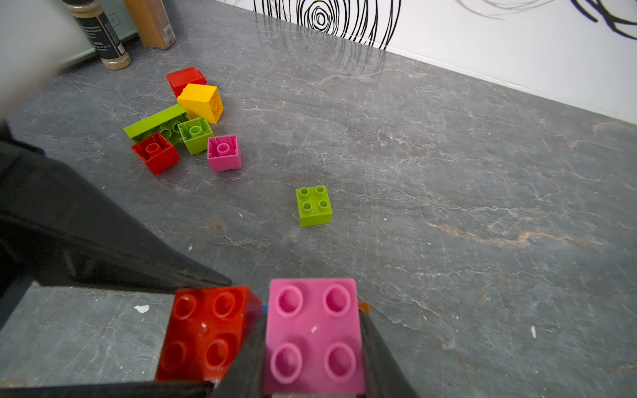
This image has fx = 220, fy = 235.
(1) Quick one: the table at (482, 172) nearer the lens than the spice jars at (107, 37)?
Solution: yes
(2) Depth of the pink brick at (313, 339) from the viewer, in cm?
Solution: 7.3 centimeters
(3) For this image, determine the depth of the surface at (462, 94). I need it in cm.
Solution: 36.8 centimeters
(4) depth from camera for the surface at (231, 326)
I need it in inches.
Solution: 3.6 inches
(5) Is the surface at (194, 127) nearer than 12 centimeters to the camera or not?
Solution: no
